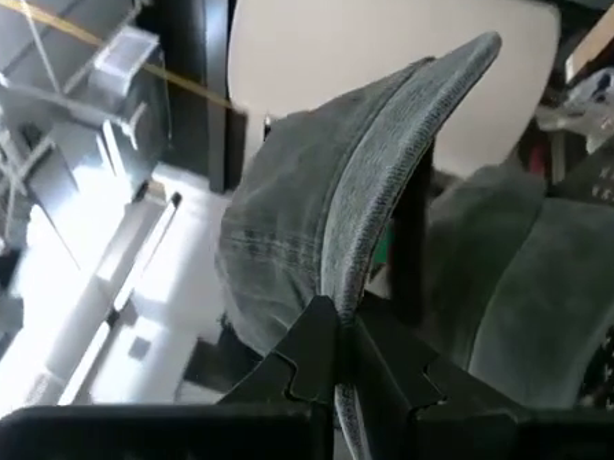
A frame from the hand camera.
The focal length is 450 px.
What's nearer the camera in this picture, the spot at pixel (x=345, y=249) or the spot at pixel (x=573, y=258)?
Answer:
the spot at pixel (x=345, y=249)
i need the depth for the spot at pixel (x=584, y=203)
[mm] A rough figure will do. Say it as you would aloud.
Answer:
two hundred sixty-nine millimetres
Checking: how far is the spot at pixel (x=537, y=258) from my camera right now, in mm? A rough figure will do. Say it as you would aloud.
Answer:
two hundred forty-three millimetres
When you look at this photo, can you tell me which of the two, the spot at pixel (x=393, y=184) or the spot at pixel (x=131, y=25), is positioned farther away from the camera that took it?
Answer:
the spot at pixel (x=131, y=25)
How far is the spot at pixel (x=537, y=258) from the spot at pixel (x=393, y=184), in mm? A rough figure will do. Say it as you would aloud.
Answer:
one hundred eighty-eight millimetres
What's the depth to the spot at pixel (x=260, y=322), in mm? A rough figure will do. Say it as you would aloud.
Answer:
one hundred thirty-seven millimetres
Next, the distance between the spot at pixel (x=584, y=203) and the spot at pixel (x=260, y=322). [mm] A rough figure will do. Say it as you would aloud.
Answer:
two hundred twenty-nine millimetres
